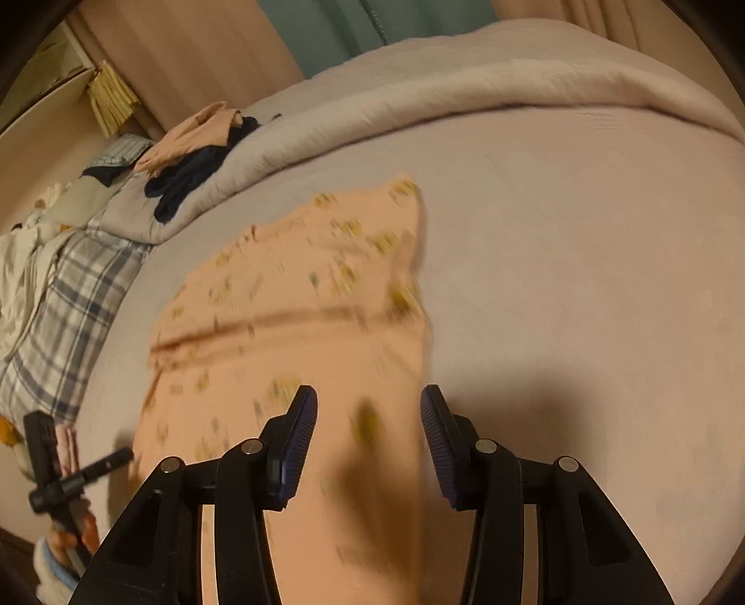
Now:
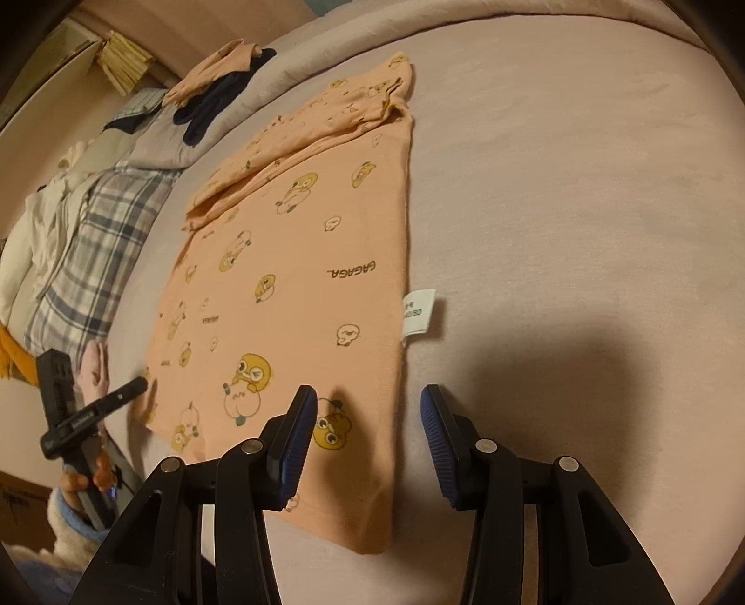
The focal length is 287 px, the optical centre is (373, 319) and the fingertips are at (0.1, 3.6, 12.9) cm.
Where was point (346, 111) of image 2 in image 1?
[337, 273]
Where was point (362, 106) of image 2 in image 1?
[359, 274]
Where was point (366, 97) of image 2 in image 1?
[364, 258]
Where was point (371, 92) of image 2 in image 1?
[371, 251]
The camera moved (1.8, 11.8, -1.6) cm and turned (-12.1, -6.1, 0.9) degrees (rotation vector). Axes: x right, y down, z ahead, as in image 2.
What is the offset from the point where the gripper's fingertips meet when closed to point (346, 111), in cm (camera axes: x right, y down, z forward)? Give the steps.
Match in image 1: (337, 273)
Lens distortion: too large to triangulate
Estimated depth ≈ 21.7 cm
Right of the camera ≈ -2.6 cm
Down from the camera ≈ -19.5 cm
From the fingertips = (right, down, depth) − fingertips = (-2.6, -19.5, 21.7) − (0.1, 3.6, 12.9) = (-2.7, -23.1, 8.8) cm
If I closed now, would that point be between the fingertips? no
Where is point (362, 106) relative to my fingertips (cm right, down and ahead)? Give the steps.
Match in image 1: (359, 274)
Lens distortion: too large to triangulate
Estimated depth ≈ 20.4 cm
Right of the camera ≈ -1.0 cm
Down from the camera ≈ -19.0 cm
From the fingertips = (right, down, depth) − fingertips = (-1.0, -19.0, 20.4) − (0.1, 3.6, 12.9) = (-1.1, -22.6, 7.5) cm
If I closed now, would that point be between the fingertips? no
